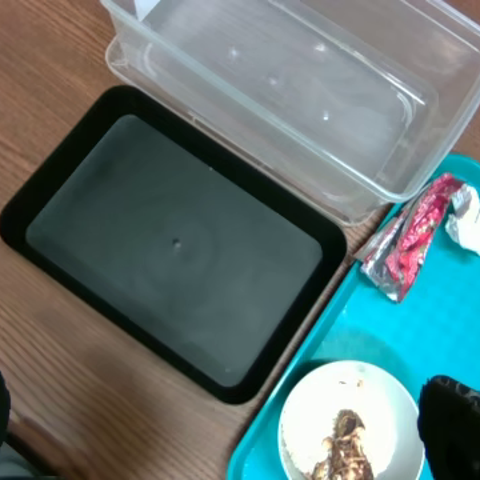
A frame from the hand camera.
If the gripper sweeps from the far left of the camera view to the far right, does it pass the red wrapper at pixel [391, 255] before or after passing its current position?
after

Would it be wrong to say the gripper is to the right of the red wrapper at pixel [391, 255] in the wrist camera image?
yes

